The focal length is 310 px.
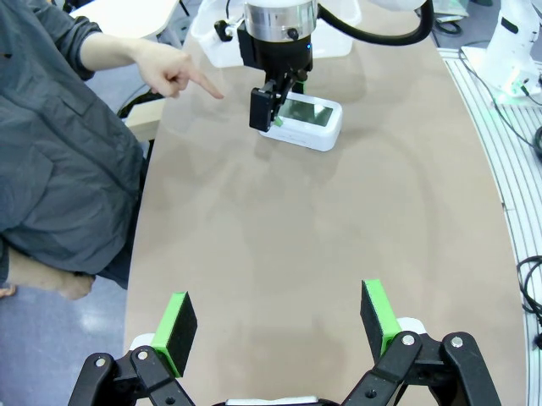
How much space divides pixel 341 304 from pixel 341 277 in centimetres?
3.7

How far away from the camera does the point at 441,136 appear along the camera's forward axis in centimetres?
46.4

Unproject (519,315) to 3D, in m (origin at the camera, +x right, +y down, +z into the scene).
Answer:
(0.363, 0.158, 0.327)

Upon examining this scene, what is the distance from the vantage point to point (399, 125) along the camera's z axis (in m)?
0.48

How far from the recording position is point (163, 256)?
1.465 ft

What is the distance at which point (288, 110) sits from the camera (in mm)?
470

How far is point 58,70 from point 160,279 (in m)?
0.41

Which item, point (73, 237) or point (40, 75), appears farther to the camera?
point (73, 237)

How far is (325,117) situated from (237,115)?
0.17m

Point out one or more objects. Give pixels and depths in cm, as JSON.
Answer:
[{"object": "clock", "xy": [309, 123], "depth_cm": 45.3}]

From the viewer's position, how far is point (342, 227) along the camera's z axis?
427mm

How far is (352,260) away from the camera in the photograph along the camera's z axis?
40.6cm

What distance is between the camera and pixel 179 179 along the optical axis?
0.50 metres

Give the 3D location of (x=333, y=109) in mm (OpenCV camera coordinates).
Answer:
(94, -153, 457)

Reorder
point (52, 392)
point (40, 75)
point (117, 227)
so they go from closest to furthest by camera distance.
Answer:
point (40, 75) < point (117, 227) < point (52, 392)

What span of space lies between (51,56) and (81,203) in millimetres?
269

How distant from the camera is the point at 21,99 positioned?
1.112ft

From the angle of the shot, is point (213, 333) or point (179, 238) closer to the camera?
point (213, 333)
